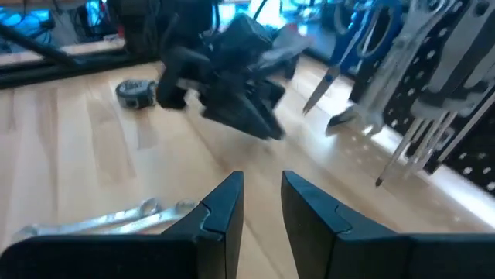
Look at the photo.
In the camera view, is neither 'the gripper is left of the tape measure' nor 'the tape measure is right of the gripper' false?
(A) yes (B) no
B
Which answer, left or right, is the true side of the gripper where the tape measure sits in the camera view?
(A) right (B) left
B
